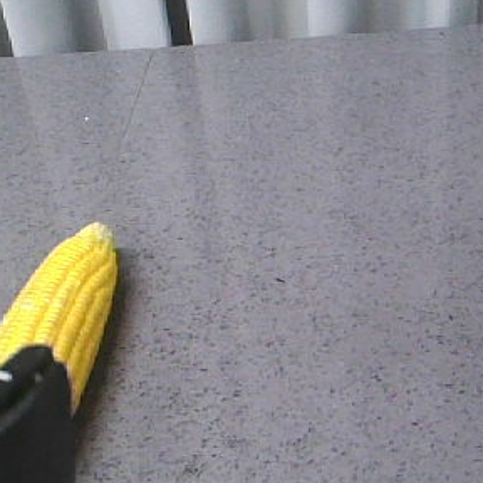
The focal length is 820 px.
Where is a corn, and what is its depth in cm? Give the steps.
Pixel: (61, 309)
Endpoints: (14, 303), (96, 350)
Apparent size = √((96 - 14)² + (350 - 303)²) = 95 px
Real size ≈ 4.6 cm
Distance from the camera = focal length × real size / apparent size = 820 × 4.6 / 95 = 39.7 cm
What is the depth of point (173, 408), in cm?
40.2
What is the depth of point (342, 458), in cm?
37.0
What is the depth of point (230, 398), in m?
0.405
